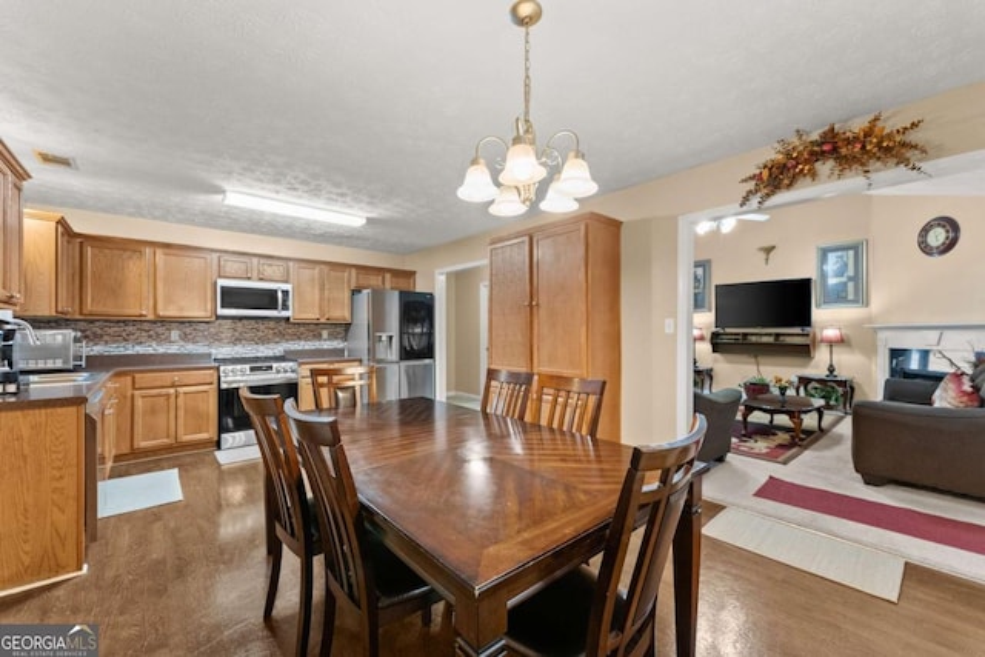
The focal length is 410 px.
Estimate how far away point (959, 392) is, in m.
3.037
